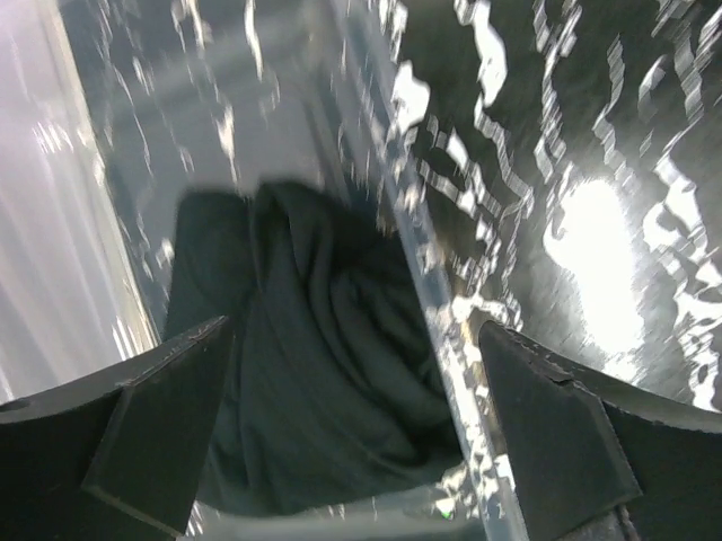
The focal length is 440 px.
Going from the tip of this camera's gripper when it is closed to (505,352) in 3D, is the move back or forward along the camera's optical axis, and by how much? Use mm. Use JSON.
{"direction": "back", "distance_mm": 24}

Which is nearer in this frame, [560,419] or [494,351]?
[560,419]

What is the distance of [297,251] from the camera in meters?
0.288

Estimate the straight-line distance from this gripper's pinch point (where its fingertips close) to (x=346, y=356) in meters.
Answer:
0.151

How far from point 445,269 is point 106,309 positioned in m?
0.262

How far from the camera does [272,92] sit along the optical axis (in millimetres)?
292

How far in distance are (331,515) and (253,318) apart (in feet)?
0.540

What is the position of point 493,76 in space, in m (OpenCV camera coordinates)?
(0.077, -0.117, 0.256)

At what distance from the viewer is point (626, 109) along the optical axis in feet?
0.793

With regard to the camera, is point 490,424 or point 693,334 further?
point 490,424

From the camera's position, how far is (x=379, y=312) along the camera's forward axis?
0.291 meters

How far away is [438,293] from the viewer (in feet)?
0.940

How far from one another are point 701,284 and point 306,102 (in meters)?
0.261

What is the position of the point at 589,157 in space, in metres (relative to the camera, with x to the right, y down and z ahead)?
(0.130, -0.068, 0.251)

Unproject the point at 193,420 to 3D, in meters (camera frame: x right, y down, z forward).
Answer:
(-0.044, 0.038, 0.114)

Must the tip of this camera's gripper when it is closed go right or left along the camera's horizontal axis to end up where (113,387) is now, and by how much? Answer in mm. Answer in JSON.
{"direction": "left", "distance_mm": 47}

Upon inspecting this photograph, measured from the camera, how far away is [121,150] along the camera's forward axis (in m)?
0.328

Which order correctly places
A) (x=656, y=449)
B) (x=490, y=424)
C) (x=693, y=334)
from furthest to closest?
(x=490, y=424)
(x=693, y=334)
(x=656, y=449)

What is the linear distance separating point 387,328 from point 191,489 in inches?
7.47

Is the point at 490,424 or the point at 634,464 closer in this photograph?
the point at 634,464

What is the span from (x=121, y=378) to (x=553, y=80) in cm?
26.0

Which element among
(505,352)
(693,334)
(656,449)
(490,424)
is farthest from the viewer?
(490,424)

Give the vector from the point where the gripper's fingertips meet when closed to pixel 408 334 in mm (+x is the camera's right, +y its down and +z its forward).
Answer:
(33, 20, 143)

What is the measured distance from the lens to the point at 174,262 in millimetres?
331

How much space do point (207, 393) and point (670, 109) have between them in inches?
10.62

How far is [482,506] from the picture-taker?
0.304 m

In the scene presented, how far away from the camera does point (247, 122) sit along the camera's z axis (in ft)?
0.983
